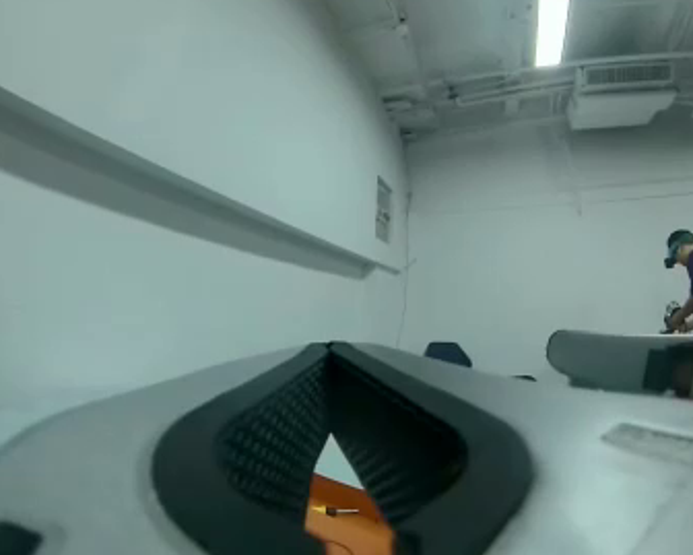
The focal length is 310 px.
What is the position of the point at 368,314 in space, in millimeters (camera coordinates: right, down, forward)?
(187, 323, 2756)

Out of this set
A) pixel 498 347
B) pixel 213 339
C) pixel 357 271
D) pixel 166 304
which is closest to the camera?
pixel 166 304

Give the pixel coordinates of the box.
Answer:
[353, 539]

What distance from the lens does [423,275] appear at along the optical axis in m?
3.157

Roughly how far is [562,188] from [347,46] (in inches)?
95.03

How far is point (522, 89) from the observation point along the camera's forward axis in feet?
7.569

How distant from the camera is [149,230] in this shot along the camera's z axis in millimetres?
955

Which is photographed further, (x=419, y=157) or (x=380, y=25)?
(x=419, y=157)

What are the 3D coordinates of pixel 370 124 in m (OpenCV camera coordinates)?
(0.216, -1.239, 2.342)

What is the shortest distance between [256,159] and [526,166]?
2.797 m

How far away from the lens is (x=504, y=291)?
286.5cm

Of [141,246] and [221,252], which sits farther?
[221,252]

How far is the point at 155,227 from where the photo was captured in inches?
38.33

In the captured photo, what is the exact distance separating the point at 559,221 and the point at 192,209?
3.085 m

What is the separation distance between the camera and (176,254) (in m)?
1.068

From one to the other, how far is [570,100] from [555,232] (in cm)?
126.5

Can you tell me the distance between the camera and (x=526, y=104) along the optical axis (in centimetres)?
273.9

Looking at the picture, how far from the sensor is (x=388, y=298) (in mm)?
2998
